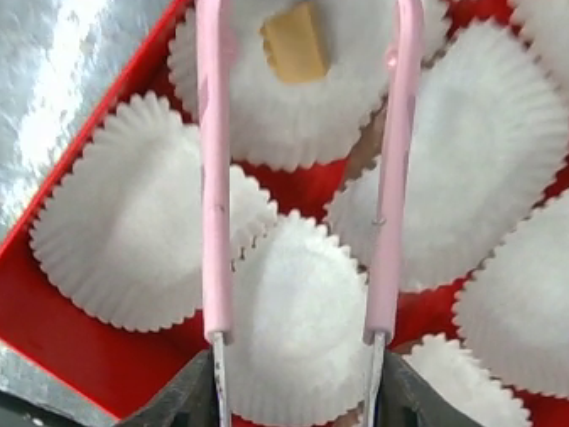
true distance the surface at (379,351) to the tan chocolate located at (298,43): 4.5 inches
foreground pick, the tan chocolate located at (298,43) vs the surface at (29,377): the tan chocolate located at (298,43)
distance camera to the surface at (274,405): 10.1 inches
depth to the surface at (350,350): 9.7 inches
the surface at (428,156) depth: 9.2 inches
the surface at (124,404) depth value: 8.3 inches
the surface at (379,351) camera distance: 5.4 inches
